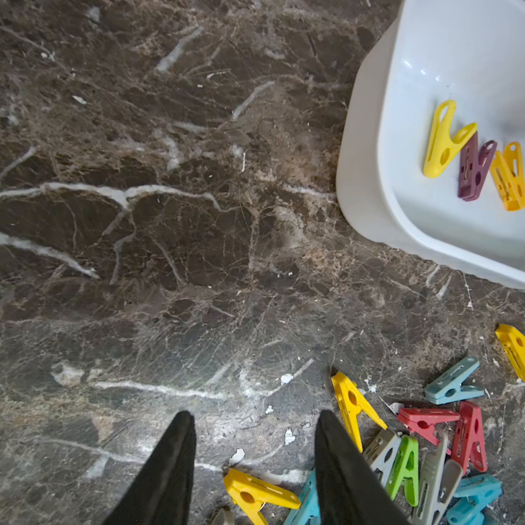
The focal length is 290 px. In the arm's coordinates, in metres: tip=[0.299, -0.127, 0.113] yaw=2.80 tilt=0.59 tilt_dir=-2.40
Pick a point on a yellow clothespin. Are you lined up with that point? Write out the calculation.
Yellow clothespin: at (355, 403)
Spot straight below the gripper: (206, 351)
Error right in the image ≈ 0.106 m
Error up in the image ≈ -0.041 m
Image right, in the arm's axes = (cos(yaw), sin(yaw)) = (cos(2.80), sin(2.80)) = (-0.942, 0.335)
Image up, in the arm's axes = (-sin(yaw), cos(yaw)) = (-0.335, -0.942)
Move = error right × image right + error up × image up = 0.106 × (-0.942, 0.335) + (-0.041) × (-0.335, -0.942) = (-0.086, 0.074) m
Goal = tip + move = (0.299, -0.127) + (-0.086, 0.074) = (0.213, -0.053) m
Distance to move = √((-0.086)² + 0.074²) = 0.113 m
Lined up (within 0.02 m)? 0.113 ≥ 0.02, so no
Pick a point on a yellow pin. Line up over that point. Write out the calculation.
Yellow pin: at (506, 165)
Spot straight below the gripper: (206, 351)
Error right in the image ≈ 0.256 m
Error up in the image ≈ 0.136 m
Image right, in the arm's axes = (cos(yaw), sin(yaw)) = (cos(2.80), sin(2.80)) = (-0.942, 0.335)
Image up, in the arm's axes = (-sin(yaw), cos(yaw)) = (-0.335, -0.942)
Move = error right × image right + error up × image up = 0.256 × (-0.942, 0.335) + 0.136 × (-0.335, -0.942) = (-0.287, -0.042) m
Goal = tip + move = (0.299, -0.127) + (-0.287, -0.042) = (0.012, -0.169) m
Distance to move = √((-0.287)² + (-0.042)²) = 0.290 m
Lined up already (within 0.02 m)? 0.290 ≥ 0.02, so no
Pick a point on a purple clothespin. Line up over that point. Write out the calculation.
Purple clothespin: at (477, 157)
Spot straight below the gripper: (206, 351)
Error right in the image ≈ 0.220 m
Error up in the image ≈ 0.137 m
Image right, in the arm's axes = (cos(yaw), sin(yaw)) = (cos(2.80), sin(2.80)) = (-0.942, 0.335)
Image up, in the arm's axes = (-sin(yaw), cos(yaw)) = (-0.335, -0.942)
Move = error right × image right + error up × image up = 0.220 × (-0.942, 0.335) + 0.137 × (-0.335, -0.942) = (-0.253, -0.055) m
Goal = tip + move = (0.299, -0.127) + (-0.253, -0.055) = (0.046, -0.182) m
Distance to move = √((-0.253)² + (-0.055)²) = 0.259 m
Lined up already (within 0.02 m)? 0.259 ≥ 0.02, so no
